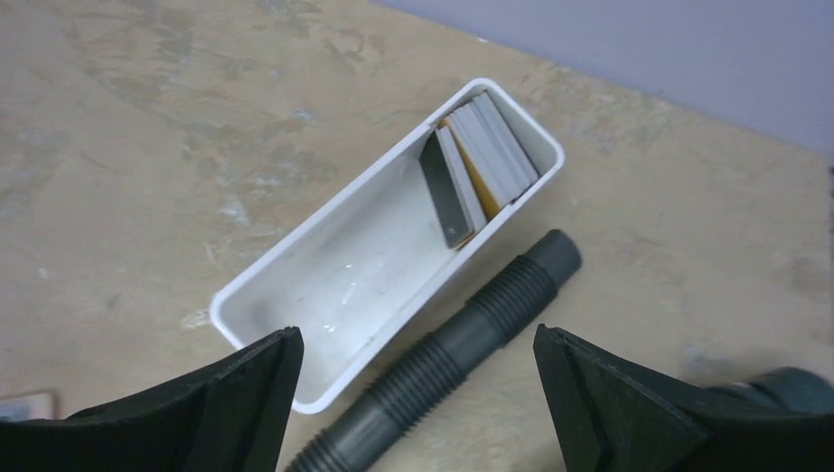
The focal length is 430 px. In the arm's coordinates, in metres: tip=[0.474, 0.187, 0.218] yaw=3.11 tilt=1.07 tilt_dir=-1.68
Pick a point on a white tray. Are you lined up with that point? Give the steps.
White tray: pixel (348, 275)
Spot straight below the gripper: (380, 368)
Gap right in the picture ≈ -0.028 m
Gap up in the picture ≈ 0.071 m
Picture right, in the arm's axes = (cos(yaw), sin(yaw)) = (cos(3.11), sin(3.11)) = (-1.000, 0.032)
Picture up, in the arm's axes = (-sin(yaw), cos(yaw)) = (-0.032, -1.000)
Move = gap right × picture right + gap up × picture up = -0.028 × (-1.000, 0.032) + 0.071 × (-0.032, -1.000) = (0.026, -0.072) m
New position = tip + move = (0.474, 0.187) + (0.026, -0.072) = (0.500, 0.115) m
Distance to move = √(0.026² + (-0.072)²) = 0.077 m
Lined up (within 0.02 m)? 0.077 ≥ 0.02, so no
